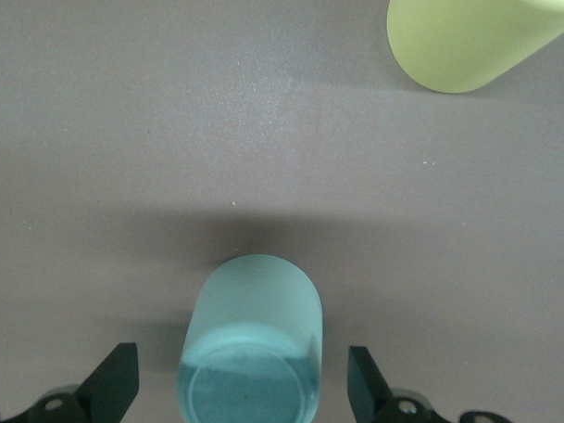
Suppose the image is mirrored top-to-bottom; is the pale green cup at pixel 251,356 then positioned lower in it than the yellow cup at pixel 467,42? -> no
If the gripper and the yellow cup at pixel 467,42 were listed in the camera's left-to-right order, would the yellow cup at pixel 467,42 come first? -> no
Is pulling the yellow cup at pixel 467,42 to the right in the photo a way to move it away from the pale green cup at pixel 251,356? -> yes
